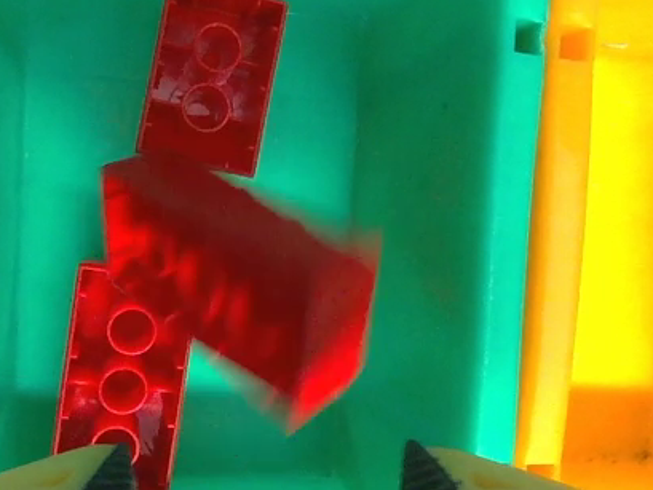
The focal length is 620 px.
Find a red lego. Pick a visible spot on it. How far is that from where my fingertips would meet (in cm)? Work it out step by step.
Where the fingertips would meet: pixel (268, 477), depth ≈ 9.3 cm
Red lego: pixel (219, 35), depth ≈ 16.2 cm
Forward = object depth - fingertip depth = 16.2 - 9.3 = 6.9 cm
Right of the fingertips ≈ -1.2 cm
Down from the fingertips ≈ -9.0 cm
Distance = sqrt(forward^2 + right^2 + down^2) = sqrt(6.9^2 + (-1.2)^2 + (-9.0)^2) = 11.4 cm
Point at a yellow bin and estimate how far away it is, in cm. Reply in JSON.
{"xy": [645, 403], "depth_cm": 21.9}
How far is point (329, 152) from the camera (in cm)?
19.2
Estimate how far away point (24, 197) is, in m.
0.17
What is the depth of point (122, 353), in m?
0.16
